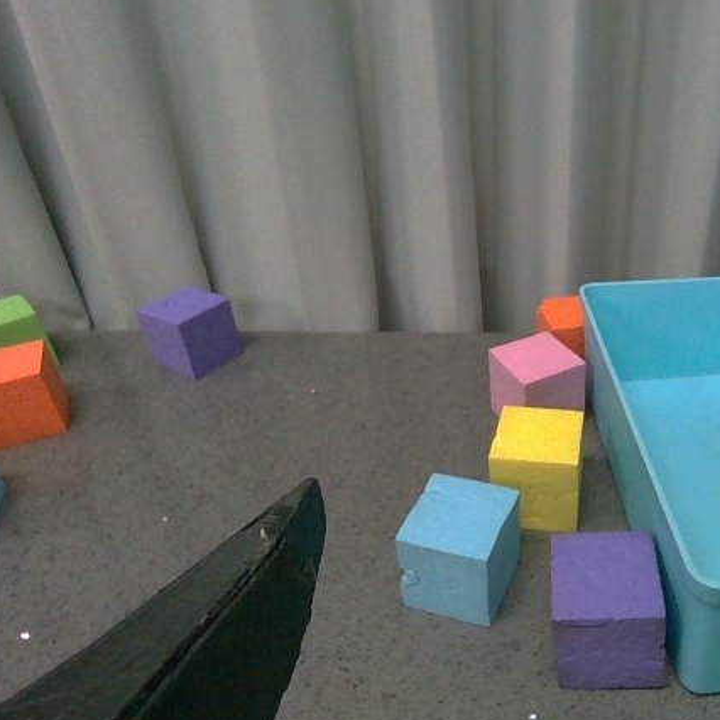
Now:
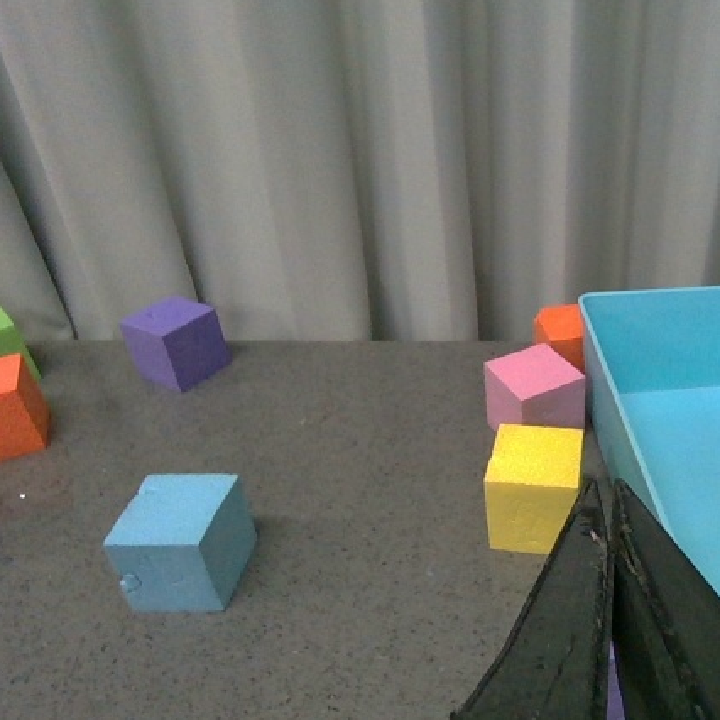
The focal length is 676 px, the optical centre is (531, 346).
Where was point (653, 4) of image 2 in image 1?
[652, 5]
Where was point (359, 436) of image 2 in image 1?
[367, 421]
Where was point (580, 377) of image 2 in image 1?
[581, 363]
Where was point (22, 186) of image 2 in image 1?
[44, 181]
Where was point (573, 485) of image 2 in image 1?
[574, 462]
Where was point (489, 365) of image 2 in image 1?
[493, 352]
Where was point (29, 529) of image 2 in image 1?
[53, 505]
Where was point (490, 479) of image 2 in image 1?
[494, 456]
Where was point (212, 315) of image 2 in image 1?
[225, 305]
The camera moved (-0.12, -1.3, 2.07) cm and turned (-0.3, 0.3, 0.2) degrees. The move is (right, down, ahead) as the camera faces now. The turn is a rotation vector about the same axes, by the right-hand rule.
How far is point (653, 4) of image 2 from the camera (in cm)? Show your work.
Match in image 1: (652, 5)
Lens distortion: small
With the camera's turn undone = (652, 5) rotated by (0.3, -0.3, -0.2) degrees = (647, 0)
Shift in x = 647 - 653 = -6 px, too small to triangulate
Depth by eye ≈ 58.4 cm
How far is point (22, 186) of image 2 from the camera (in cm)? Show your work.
Match in image 1: (44, 181)
Lens distortion: small
With the camera's turn undone = (44, 181) rotated by (0.3, -0.3, -0.2) degrees = (37, 178)
Shift in x = 37 - 22 = 15 px
Pixels from centre = 37 - 531 = -494 px
Depth = (focal length × move right - pixels from centre × move ahead) / shift = (676 × (-0.12) - (-494) × 2.07) / 15 = (-81.12 - (-1022.58)) / 15 = 941.46 / 15 = 62.8 cm
